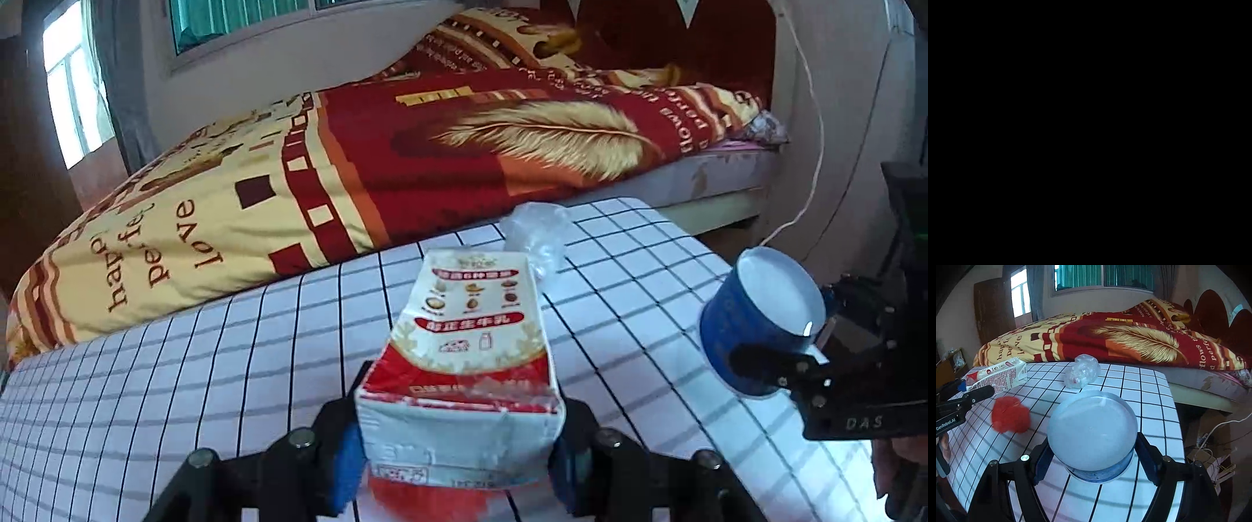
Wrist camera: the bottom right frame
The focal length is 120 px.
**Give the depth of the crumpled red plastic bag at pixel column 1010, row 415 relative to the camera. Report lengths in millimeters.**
176 millimeters

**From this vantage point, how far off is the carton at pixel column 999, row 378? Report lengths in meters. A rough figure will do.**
0.13 meters

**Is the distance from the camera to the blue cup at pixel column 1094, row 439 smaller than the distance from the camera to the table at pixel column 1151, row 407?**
Yes

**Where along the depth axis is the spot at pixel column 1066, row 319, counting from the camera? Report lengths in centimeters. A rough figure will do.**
69 centimeters

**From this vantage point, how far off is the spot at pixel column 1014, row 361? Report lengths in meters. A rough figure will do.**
0.16 meters

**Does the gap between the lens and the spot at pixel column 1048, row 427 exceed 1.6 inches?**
Yes

